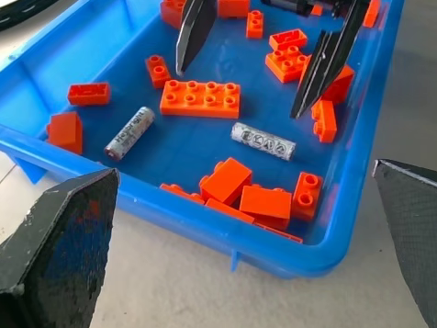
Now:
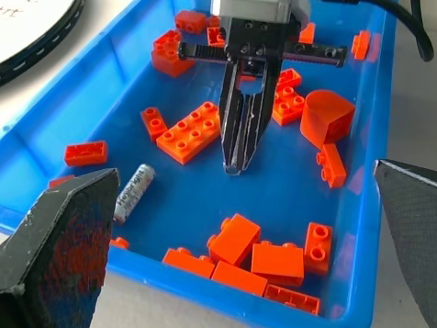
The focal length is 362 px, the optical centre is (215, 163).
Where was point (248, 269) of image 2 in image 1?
[236, 208]
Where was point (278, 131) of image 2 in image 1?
[279, 87]
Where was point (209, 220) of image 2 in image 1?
[203, 163]
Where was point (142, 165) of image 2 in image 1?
[143, 108]
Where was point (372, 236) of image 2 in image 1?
[357, 177]
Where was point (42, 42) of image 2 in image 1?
out of view
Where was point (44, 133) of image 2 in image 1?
[49, 67]
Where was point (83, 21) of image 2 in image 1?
out of view
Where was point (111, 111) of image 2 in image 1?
[116, 57]
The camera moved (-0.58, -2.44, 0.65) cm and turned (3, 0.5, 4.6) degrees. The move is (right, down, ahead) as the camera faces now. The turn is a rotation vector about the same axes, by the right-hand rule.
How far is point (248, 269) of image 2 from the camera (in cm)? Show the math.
Match in image 1: (236, 208)
Lens distortion: small
Without the rotation = (236, 208) rotated by (-3, -0.5, -4.6) degrees = (237, 226)
Shift in y = 226 - 269 = -43 px
Pixels from centre = 226 - 163 = 63 px
Depth = (focal length * move down - pixels from centre * move ahead) / shift = (362 * (-2.44) - 63 * 0.65) / (-43) = (-883.28 - 40.95) / (-43) = -924.23 / (-43) = 21.5 cm
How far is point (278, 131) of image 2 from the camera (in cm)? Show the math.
Match in image 1: (279, 87)
Lens distortion: small
Without the rotation = (279, 87) rotated by (-3, -0.5, -4.6) degrees = (270, 102)
Shift in y = 102 - 131 = -29 px
Pixels from centre = 102 - 163 = -61 px
Depth = (focal length * move down - pixels from centre * move ahead) / shift = (362 * (-2.44) - (-61) * 0.65) / (-29) = (-883.28 - (-39.65)) / (-29) = -843.63 / (-29) = 29.1 cm
